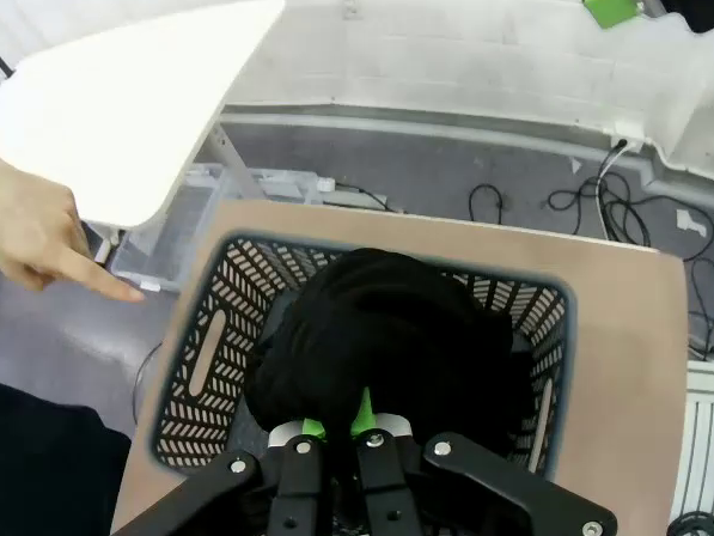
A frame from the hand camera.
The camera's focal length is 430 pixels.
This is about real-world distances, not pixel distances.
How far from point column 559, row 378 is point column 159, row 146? About 66 centimeters apart.
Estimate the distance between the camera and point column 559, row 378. Point column 559, row 378 sits about 27 centimeters away.
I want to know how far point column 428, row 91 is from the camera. The camera is 152 centimeters from point column 428, row 91.
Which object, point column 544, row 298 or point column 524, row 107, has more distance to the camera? Point column 524, row 107 is farther.
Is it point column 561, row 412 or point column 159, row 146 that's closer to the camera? Pretty sure it's point column 561, row 412.
